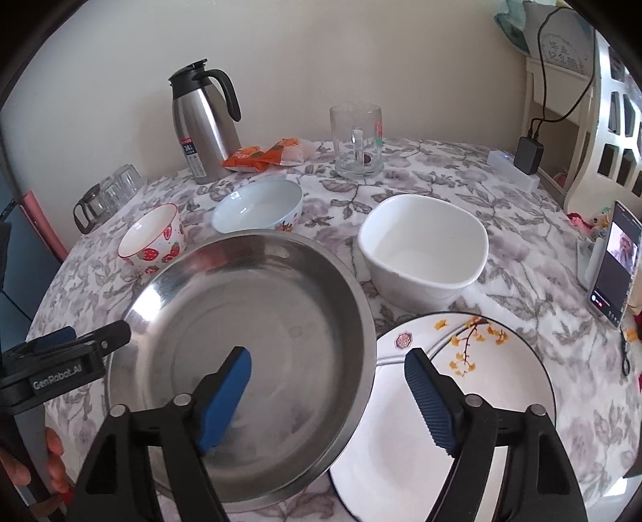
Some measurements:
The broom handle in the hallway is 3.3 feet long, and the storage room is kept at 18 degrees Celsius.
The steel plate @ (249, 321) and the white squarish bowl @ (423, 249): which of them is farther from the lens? the white squarish bowl
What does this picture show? It shows black grippers with blue pads over a table with a floral-patterned cover, holding a large metal dish, a decorated white plate, bowls, glass mugs, a steel jug, orange packets and a phone.
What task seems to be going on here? It looks like dishes on a table are being handled or arranged, but the exact task isn't clear.
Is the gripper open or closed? Both grippers in view look open, with nothing between their fingers.
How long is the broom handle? The broom handle is 3.3 feet long.
